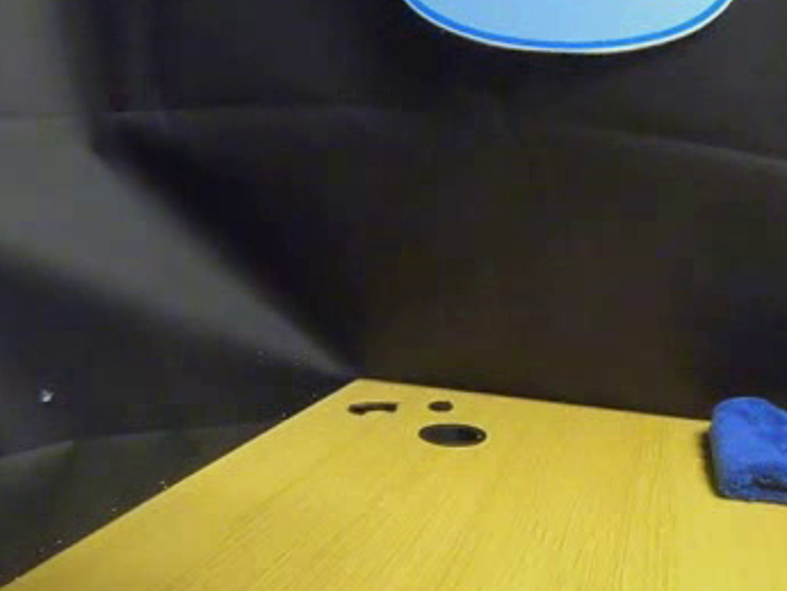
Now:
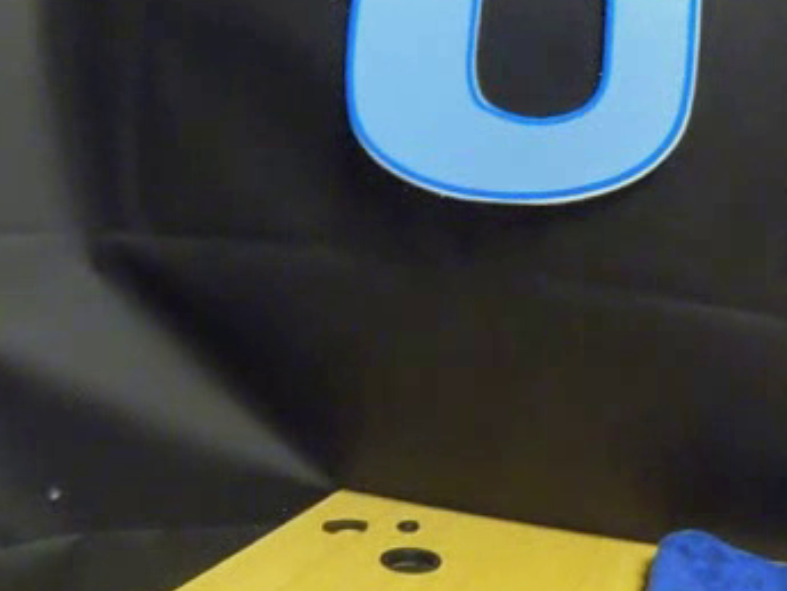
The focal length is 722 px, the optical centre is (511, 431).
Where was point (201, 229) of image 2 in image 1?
[216, 99]
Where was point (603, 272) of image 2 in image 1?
[655, 128]
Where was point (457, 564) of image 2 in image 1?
[503, 436]
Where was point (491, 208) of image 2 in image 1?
[540, 58]
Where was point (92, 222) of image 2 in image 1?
[94, 101]
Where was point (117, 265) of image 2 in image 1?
[121, 147]
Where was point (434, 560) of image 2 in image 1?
[477, 433]
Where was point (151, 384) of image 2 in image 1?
[156, 269]
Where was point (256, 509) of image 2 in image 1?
[269, 404]
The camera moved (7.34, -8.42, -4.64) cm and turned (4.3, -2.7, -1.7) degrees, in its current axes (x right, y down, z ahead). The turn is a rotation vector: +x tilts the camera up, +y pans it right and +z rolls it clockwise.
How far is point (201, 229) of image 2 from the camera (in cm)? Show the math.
In image 1: (216, 99)
Lens distortion: too large to triangulate
Depth ≈ 65.1 cm
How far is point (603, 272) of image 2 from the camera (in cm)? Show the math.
In image 1: (655, 128)
Lens distortion: too large to triangulate
Depth ≈ 59.8 cm
